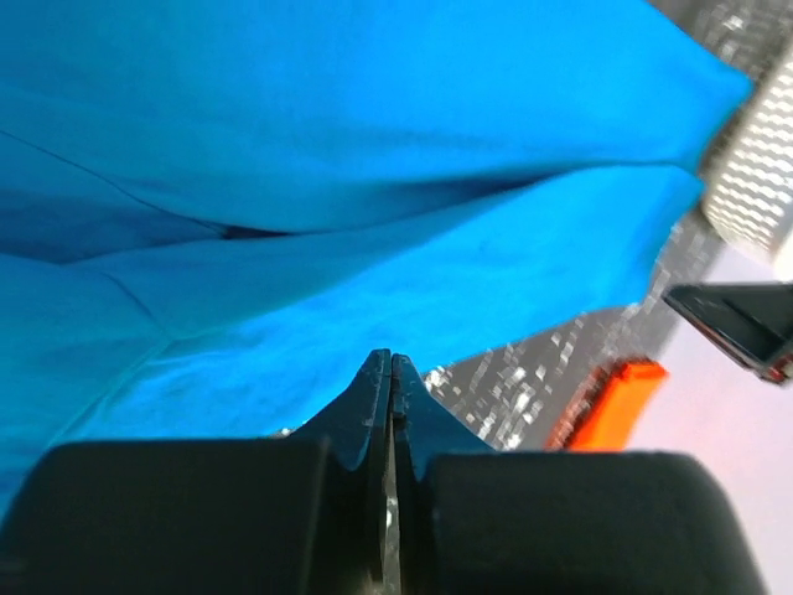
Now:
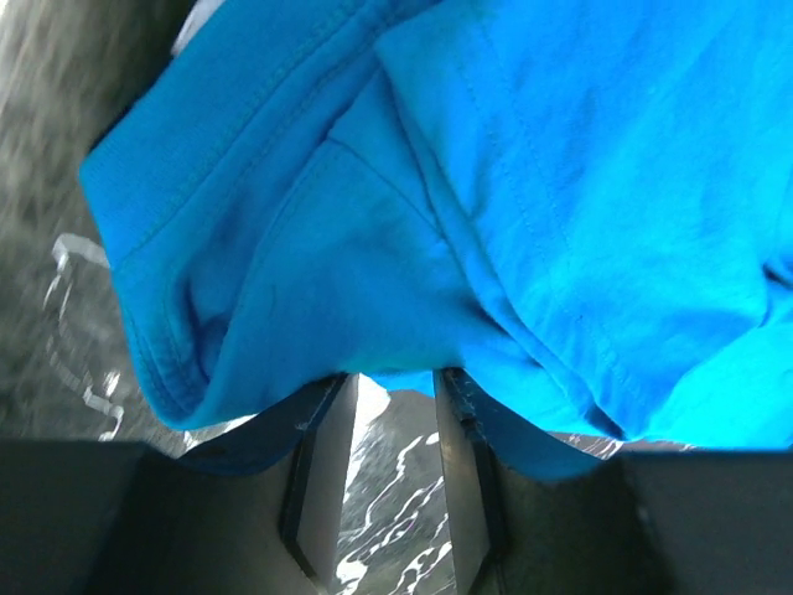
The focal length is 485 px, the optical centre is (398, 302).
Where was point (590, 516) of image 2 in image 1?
on the gripper
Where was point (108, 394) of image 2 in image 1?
out of view
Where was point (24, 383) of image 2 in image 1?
out of view
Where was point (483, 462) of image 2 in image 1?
on the gripper
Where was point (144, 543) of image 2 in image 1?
on the gripper
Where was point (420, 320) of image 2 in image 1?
out of view
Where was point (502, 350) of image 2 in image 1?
out of view
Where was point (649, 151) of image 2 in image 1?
out of view
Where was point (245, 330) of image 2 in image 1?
out of view
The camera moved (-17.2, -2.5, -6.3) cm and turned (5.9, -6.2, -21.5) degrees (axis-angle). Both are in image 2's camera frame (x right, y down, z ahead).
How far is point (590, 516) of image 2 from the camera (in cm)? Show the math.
In image 1: it moves with the camera, so can't triangulate
Depth by eye ≈ 4.5 cm
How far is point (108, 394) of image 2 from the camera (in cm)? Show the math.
In image 1: out of view, so can't triangulate
Depth by eye ≈ 12.5 cm
